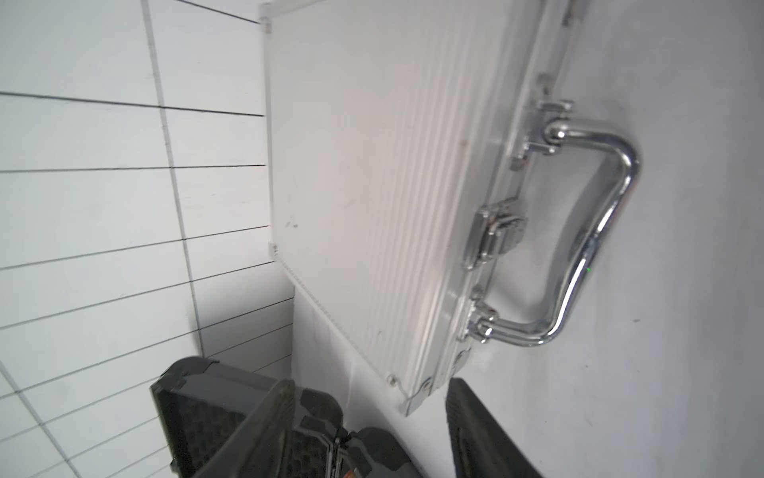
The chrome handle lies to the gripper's right.
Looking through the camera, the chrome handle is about 109 millimeters away.
